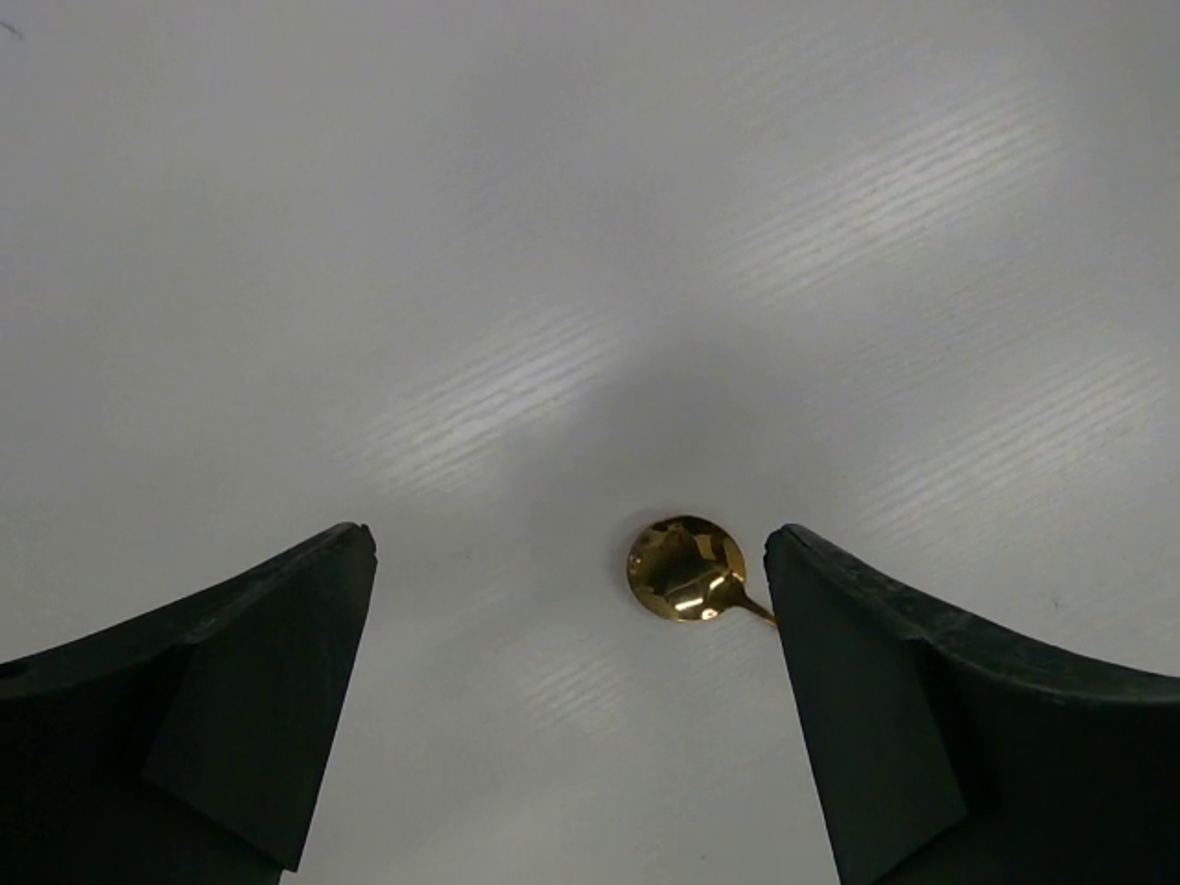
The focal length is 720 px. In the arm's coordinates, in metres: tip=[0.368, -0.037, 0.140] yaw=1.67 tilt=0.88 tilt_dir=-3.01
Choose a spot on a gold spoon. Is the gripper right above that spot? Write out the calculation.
Gold spoon: pixel (686, 563)
Going straight down, the gripper lands at: (592, 491)
Error right in the picture ≈ 0.033 m
Error up in the picture ≈ -0.023 m
Picture right, in the arm's axes = (cos(yaw), sin(yaw)) = (cos(1.67), sin(1.67)) = (-0.099, 0.995)
Picture up, in the arm's axes = (-sin(yaw), cos(yaw)) = (-0.995, -0.099)
Move = error right · picture right + error up · picture up = 0.033 · (-0.099, 0.995) + (-0.023) · (-0.995, -0.099) = (0.020, 0.035) m
Goal = tip + move = (0.368, -0.037) + (0.020, 0.035) = (0.388, -0.002) m
Length of the move = √(0.020² + 0.035²) = 0.040 m
Lined up (within 0.02 m)? 0.040 ≥ 0.02, so no
